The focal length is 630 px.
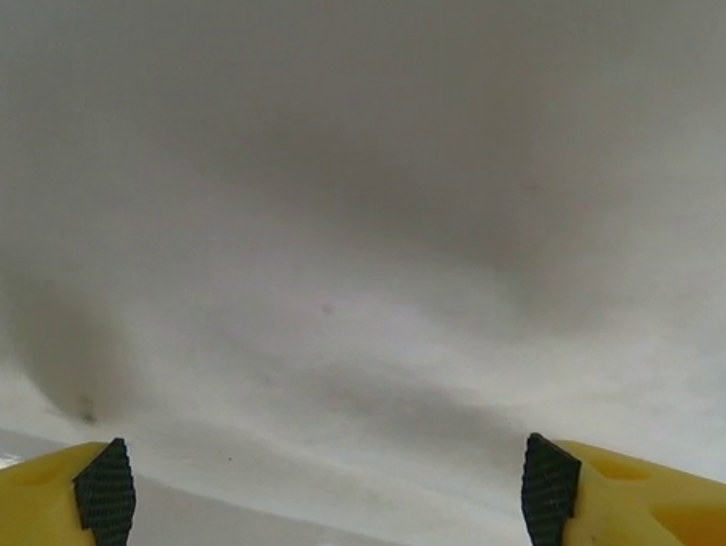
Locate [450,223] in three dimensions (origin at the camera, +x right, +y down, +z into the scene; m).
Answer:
(0.014, -0.008, 0.104)

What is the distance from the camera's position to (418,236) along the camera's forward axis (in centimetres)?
10.4

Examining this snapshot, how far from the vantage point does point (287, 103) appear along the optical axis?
9.1cm

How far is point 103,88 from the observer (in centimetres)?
8.7

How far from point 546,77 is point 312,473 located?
84mm

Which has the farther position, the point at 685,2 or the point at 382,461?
the point at 382,461

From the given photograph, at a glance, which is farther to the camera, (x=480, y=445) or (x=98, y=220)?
(x=480, y=445)

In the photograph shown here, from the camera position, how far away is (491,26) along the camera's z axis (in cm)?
9.0

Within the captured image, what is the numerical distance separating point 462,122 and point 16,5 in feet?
0.216

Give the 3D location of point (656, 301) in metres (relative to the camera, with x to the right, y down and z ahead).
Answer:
(0.052, 0.005, 0.116)

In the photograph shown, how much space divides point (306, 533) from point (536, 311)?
0.067 m

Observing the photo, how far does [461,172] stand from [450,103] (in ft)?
0.037

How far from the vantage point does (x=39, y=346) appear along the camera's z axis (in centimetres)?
10.5

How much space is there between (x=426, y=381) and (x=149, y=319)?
51 mm

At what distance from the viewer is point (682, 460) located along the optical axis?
0.136m

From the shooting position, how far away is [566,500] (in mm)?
83

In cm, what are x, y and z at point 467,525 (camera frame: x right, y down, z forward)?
(2.2, 5.3, 13.8)

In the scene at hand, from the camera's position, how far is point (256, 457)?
0.122m

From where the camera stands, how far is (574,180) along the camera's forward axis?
103 mm

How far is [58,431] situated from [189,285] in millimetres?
40

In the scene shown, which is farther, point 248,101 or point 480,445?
point 480,445
